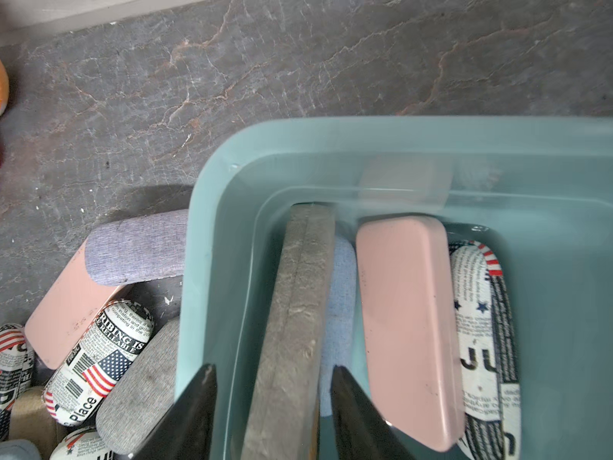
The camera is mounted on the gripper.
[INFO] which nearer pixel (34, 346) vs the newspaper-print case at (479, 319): The newspaper-print case at (479, 319)
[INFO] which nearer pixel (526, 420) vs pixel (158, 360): Pixel (526, 420)
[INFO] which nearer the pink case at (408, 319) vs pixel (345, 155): Pixel (345, 155)
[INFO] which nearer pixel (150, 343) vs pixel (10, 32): Pixel (150, 343)
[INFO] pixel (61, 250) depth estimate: 11.7 in
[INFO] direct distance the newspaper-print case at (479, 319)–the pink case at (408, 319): 1.8 in
